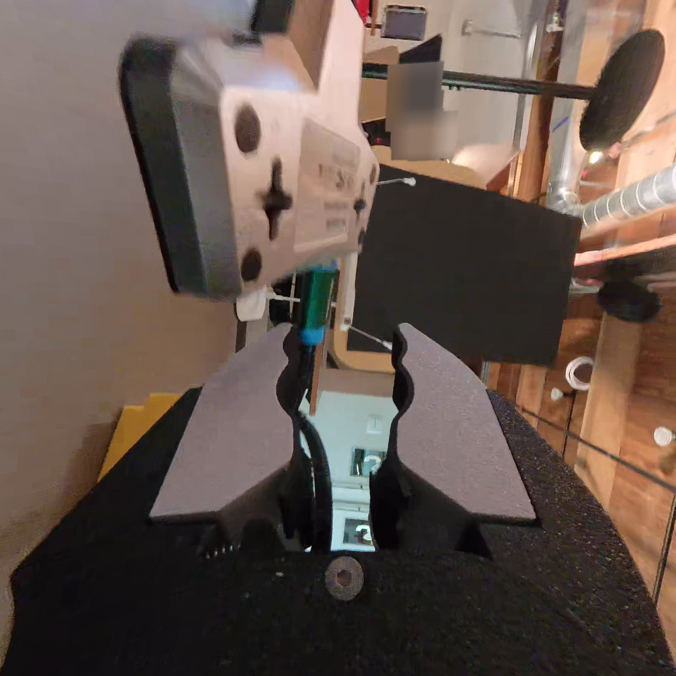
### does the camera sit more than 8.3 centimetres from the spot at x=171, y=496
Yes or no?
no

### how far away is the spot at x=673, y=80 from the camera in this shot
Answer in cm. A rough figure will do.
266 centimetres

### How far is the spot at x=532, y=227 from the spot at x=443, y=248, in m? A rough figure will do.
0.19 metres

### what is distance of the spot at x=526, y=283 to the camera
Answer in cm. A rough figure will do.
60 centimetres

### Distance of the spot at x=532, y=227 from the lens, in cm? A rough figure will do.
59 centimetres

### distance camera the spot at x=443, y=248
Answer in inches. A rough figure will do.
21 inches

